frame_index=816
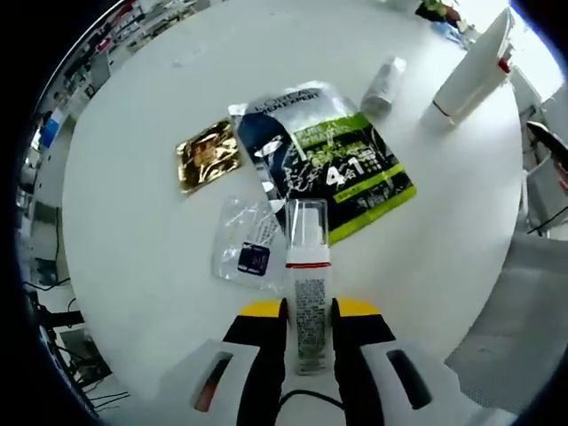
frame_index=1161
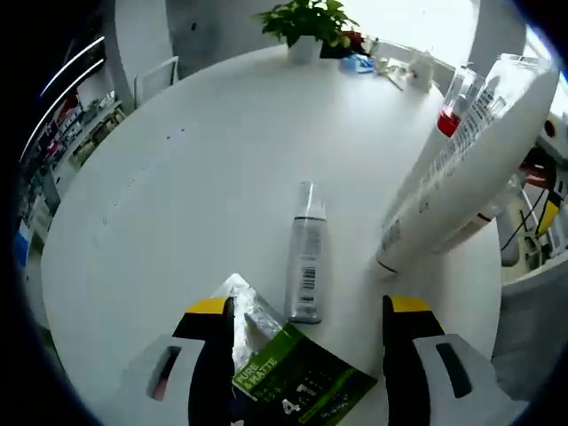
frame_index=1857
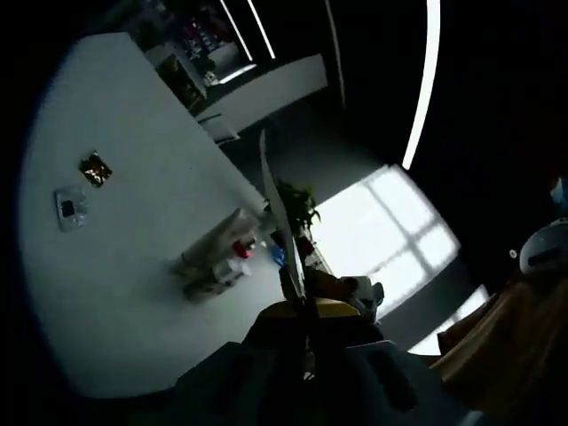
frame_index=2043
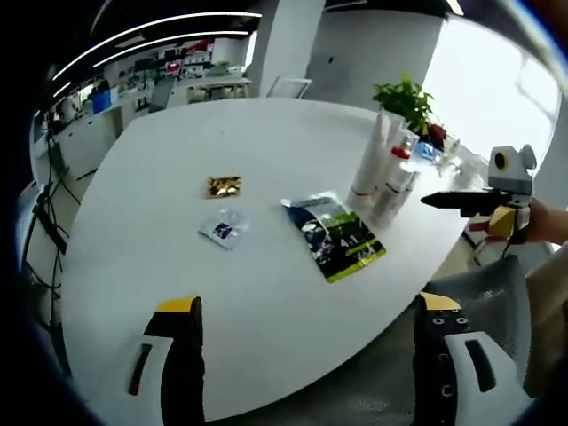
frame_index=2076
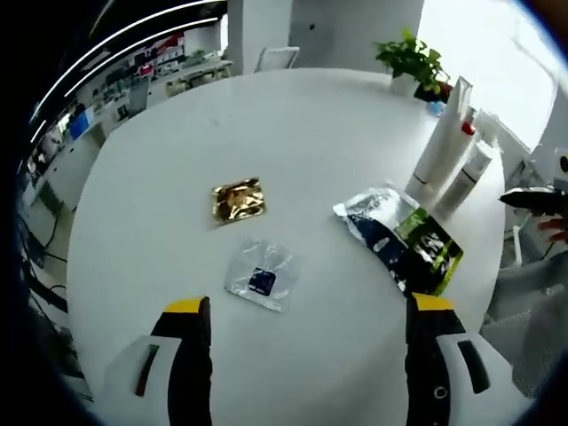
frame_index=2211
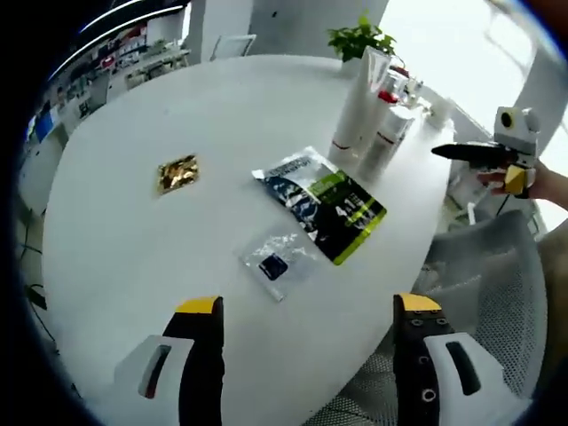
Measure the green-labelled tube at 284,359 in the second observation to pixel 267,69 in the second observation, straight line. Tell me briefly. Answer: 74.2cm
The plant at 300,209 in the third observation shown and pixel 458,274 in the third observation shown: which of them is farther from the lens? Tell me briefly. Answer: Pixel 458,274 in the third observation shown is the more distant one.
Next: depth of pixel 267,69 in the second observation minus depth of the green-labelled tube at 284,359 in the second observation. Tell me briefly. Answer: 38.0cm more distance.
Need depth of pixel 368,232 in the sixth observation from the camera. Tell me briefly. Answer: The camera is 22.8cm from pixel 368,232 in the sixth observation.
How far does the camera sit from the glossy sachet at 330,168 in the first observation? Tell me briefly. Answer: Around 14.8cm.
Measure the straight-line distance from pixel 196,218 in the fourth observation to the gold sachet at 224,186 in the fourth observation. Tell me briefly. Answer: It comes to 8.8cm.
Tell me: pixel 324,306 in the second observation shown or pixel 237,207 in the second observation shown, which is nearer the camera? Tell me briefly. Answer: Pixel 324,306 in the second observation shown, it seems.
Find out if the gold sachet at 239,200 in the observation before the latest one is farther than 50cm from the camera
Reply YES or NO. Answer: NO
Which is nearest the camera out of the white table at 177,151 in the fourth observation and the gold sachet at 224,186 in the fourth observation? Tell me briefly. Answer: Looks like the gold sachet.
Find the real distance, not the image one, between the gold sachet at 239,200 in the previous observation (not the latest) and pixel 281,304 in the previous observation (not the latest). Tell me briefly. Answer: approx 13.1cm
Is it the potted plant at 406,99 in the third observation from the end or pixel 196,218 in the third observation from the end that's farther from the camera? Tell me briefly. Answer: The potted plant at 406,99 in the third observation from the end is more distant.
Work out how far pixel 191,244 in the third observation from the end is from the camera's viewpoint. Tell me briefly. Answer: 22.8cm.
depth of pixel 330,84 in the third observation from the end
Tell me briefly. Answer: It's 250.7cm away.
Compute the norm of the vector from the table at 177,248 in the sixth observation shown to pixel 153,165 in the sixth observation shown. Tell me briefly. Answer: That's roughly 16.1cm.
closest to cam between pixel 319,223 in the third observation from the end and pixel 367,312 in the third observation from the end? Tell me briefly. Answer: Looks like pixel 367,312 in the third observation from the end.
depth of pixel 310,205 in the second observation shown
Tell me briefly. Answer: That's 16.8cm.
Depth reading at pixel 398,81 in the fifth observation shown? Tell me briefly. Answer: It's about 62.2cm away.
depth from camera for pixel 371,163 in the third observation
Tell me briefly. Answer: About 264.9cm.
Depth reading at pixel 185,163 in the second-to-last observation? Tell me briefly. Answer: Close to 26.2cm.
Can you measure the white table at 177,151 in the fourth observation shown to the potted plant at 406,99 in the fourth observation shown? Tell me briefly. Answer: Estimated: 102.0cm.
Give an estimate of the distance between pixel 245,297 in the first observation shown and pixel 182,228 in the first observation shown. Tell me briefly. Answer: About 8.1cm apart.
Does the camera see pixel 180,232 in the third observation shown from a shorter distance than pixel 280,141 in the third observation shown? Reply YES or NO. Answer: YES
